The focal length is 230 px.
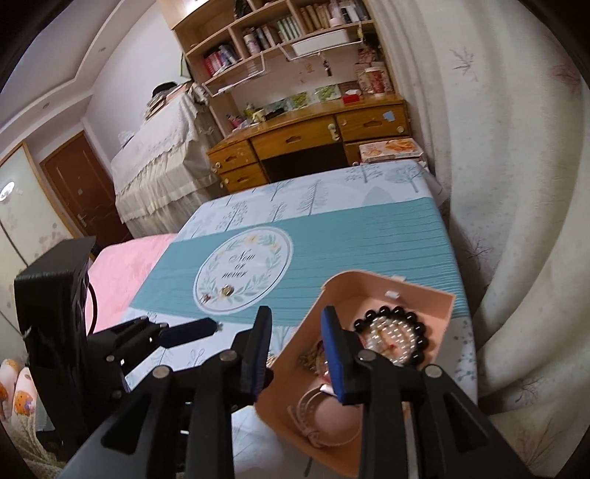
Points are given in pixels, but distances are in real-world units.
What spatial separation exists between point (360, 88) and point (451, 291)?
1.435 metres

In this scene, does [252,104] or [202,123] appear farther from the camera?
[252,104]

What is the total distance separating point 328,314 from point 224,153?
137.1 cm

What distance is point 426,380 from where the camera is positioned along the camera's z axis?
61 mm

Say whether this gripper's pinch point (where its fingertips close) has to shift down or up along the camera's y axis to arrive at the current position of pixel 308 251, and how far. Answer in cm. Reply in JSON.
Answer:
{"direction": "up", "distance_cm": 4.0}

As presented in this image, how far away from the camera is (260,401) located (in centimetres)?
17.2

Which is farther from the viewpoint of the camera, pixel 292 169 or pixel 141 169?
pixel 141 169

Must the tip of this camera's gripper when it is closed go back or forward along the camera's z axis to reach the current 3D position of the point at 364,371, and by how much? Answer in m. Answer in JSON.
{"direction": "back", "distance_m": 0.056}

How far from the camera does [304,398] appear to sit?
18.5 cm

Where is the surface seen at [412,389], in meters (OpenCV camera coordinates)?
(0.042, 0.049, 0.062)

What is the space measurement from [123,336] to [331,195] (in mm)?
426

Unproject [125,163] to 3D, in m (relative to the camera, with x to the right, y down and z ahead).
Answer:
(-1.696, -0.903, 1.623)

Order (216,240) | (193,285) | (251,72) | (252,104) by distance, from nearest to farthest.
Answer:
(193,285) → (216,240) → (251,72) → (252,104)

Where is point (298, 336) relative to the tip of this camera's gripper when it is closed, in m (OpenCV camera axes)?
(0.001, 0.044, 0.080)

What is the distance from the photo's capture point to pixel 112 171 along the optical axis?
5.884 feet

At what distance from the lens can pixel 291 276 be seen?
33.0 cm

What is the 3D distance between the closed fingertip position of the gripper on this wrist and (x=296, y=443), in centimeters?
11.4

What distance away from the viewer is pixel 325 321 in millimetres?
109

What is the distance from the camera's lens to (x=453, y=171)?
334mm

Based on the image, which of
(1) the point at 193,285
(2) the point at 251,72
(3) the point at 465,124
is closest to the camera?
(3) the point at 465,124

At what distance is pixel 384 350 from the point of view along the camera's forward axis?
19.7 centimetres

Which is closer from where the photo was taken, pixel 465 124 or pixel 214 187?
pixel 465 124

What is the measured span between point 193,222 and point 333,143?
79.3 centimetres

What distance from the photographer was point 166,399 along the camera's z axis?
5.4 cm

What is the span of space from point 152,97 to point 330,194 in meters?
1.831

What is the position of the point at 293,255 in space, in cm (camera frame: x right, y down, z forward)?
(-0.5, 0.2, 36.2)

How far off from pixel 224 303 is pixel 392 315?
247mm
